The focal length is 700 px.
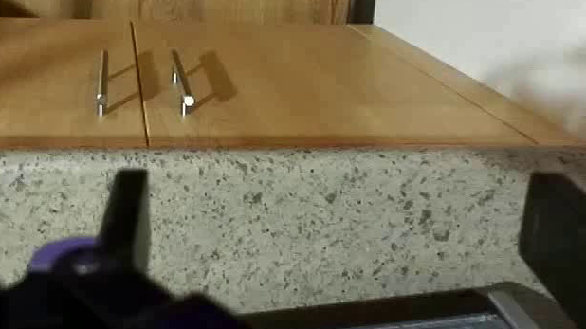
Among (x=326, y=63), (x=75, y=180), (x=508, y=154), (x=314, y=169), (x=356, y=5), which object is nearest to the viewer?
(x=75, y=180)

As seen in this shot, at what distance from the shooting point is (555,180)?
6.21 inches

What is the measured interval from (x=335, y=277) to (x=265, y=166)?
130 millimetres

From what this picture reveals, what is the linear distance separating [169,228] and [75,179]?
3.56 inches

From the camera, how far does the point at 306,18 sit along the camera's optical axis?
146.2 cm

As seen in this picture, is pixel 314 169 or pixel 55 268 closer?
pixel 55 268

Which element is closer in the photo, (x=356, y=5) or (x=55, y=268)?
(x=55, y=268)

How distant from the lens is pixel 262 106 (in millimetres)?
808

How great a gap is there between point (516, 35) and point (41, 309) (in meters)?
0.90

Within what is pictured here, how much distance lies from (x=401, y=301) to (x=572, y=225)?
51.3 centimetres

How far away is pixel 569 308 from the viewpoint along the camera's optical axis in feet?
0.49

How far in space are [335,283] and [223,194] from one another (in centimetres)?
14.0

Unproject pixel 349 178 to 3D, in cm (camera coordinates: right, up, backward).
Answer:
(4.7, -1.2, -61.1)

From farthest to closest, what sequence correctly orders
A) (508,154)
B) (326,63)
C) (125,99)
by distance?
1. (326,63)
2. (125,99)
3. (508,154)

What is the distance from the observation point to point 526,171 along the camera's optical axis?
657mm

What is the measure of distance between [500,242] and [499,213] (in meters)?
0.03

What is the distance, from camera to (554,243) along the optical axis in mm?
156

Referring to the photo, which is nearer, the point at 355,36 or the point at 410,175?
the point at 410,175

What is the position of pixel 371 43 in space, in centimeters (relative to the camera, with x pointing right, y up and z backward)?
(13.3, 21.2, -122.3)

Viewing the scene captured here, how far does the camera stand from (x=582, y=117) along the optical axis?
80.1cm

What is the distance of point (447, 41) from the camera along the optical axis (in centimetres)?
111.5

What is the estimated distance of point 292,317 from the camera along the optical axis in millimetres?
616

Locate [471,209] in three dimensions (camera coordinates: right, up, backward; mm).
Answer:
(158, -39, -656)
